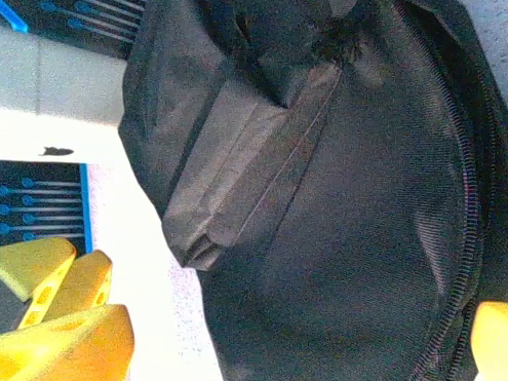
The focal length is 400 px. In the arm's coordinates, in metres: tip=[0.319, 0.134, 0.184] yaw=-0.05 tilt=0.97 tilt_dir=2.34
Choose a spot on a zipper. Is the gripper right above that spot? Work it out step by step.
Zipper: pixel (470, 194)
Spot straight below the gripper: (497, 279)
Offset right in the image ≈ -0.001 m
Offset up in the image ≈ 0.036 m
Image right, in the arm's axes = (cos(yaw), sin(yaw)) = (cos(-0.05), sin(-0.05)) = (0.999, -0.050)
Image up, in the arm's axes = (-sin(yaw), cos(yaw)) = (0.050, 0.999)
Move = offset right × image right + offset up × image up = -0.001 × (0.999, -0.050) + 0.036 × (0.050, 0.999) = (0.001, 0.036) m
New position = tip + move = (0.319, 0.134) + (0.001, 0.036) = (0.320, 0.170) m
Distance to move = √(0.001² + 0.036²) = 0.036 m
Lined up (within 0.02 m)? 0.036 ≥ 0.02, so no
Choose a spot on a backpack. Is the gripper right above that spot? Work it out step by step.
Backpack: pixel (356, 182)
Spot straight below the gripper: (497, 279)
Offset right in the image ≈ -0.075 m
Offset up in the image ≈ 0.049 m
Image right, in the arm's axes = (cos(yaw), sin(yaw)) = (cos(-0.05), sin(-0.05)) = (0.999, -0.050)
Image up, in the arm's axes = (-sin(yaw), cos(yaw)) = (0.050, 0.999)
Move = offset right × image right + offset up × image up = -0.075 × (0.999, -0.050) + 0.049 × (0.050, 0.999) = (-0.072, 0.053) m
New position = tip + move = (0.319, 0.134) + (-0.072, 0.053) = (0.247, 0.187) m
Distance to move = √((-0.072)² + 0.053²) = 0.089 m
Lined up (within 0.02 m)? 0.089 ≥ 0.02, so no
